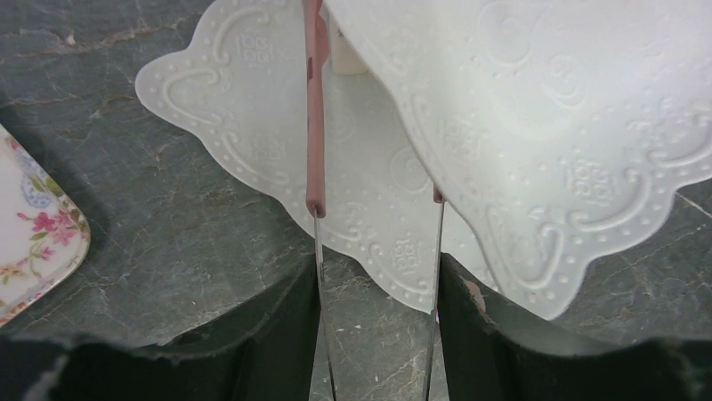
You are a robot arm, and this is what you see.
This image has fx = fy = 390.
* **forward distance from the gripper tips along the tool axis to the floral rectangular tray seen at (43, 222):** 4.1 cm.
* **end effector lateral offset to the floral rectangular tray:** 17.1 cm to the left.
